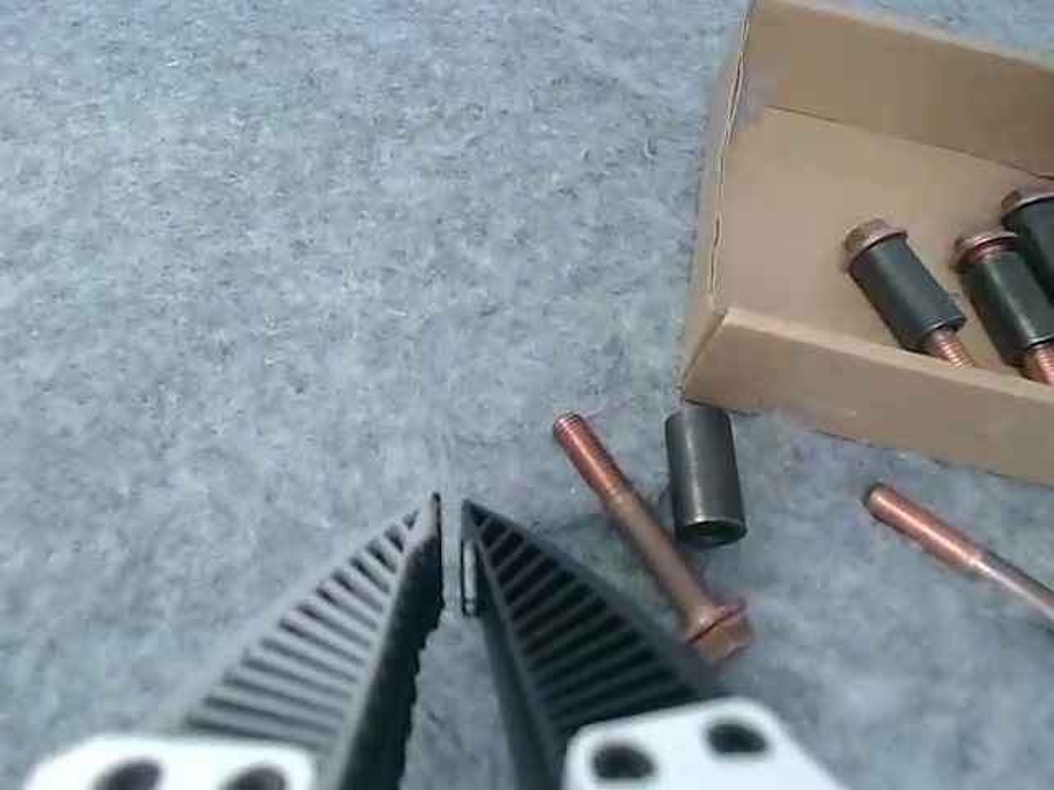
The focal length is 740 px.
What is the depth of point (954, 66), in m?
0.236
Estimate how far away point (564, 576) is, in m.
0.106
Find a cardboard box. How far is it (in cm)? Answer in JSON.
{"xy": [850, 119], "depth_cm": 25.6}
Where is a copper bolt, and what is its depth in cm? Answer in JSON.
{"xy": [718, 632], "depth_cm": 16.6}
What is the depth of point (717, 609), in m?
0.166
